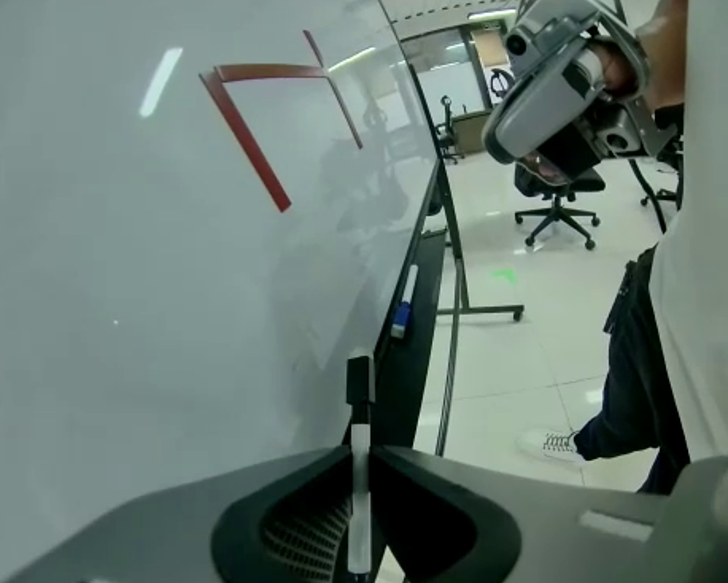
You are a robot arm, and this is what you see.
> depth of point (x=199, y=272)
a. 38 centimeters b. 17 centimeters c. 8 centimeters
c
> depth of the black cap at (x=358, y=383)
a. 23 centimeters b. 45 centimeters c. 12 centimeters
c
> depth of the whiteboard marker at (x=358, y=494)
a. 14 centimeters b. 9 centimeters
b
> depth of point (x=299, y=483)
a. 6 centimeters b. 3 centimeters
a
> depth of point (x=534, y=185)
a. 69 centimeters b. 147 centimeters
b
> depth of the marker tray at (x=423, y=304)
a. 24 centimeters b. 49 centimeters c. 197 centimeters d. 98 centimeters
a
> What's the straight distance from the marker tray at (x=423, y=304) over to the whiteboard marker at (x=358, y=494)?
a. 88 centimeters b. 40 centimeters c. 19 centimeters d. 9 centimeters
c
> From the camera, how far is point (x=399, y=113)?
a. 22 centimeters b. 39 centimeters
b
